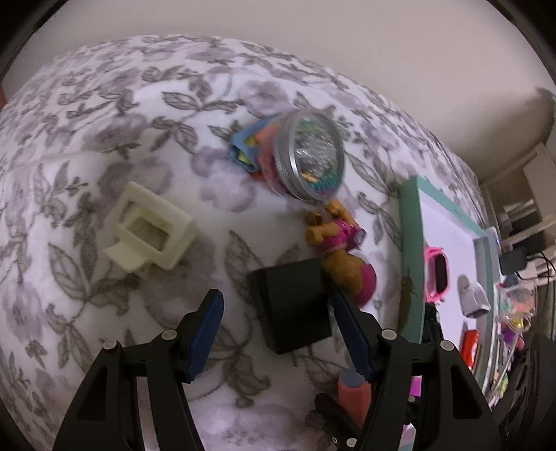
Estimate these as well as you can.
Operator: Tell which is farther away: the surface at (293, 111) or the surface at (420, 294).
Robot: surface at (420, 294)
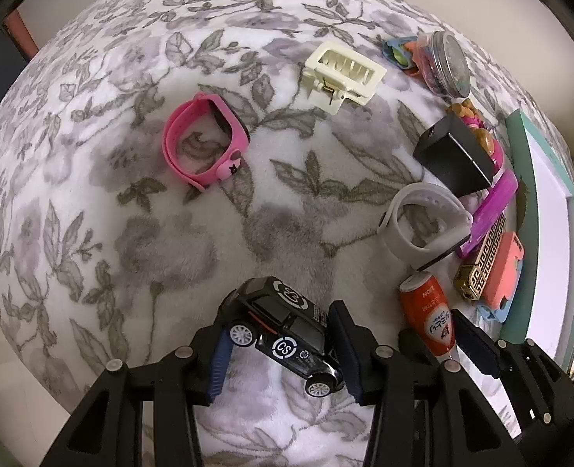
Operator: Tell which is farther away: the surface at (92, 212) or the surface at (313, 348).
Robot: surface at (92, 212)
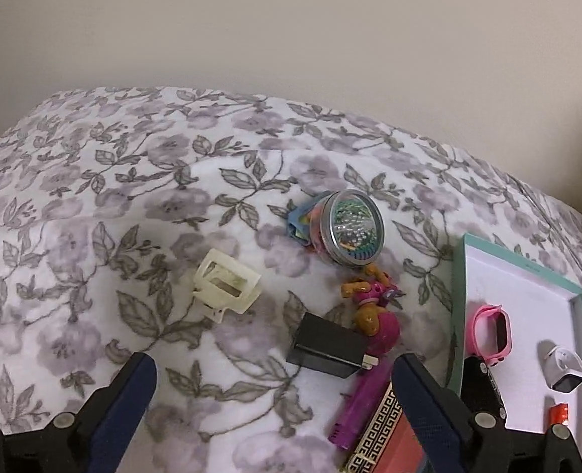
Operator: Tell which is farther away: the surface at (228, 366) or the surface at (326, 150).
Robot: surface at (326, 150)
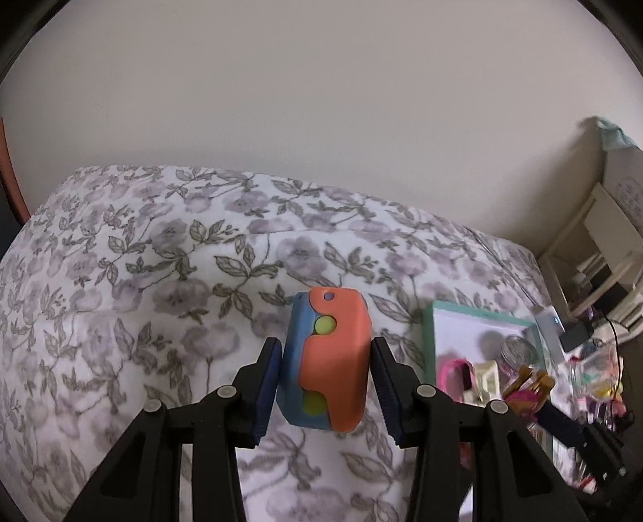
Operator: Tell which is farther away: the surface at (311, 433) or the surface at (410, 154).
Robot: surface at (410, 154)
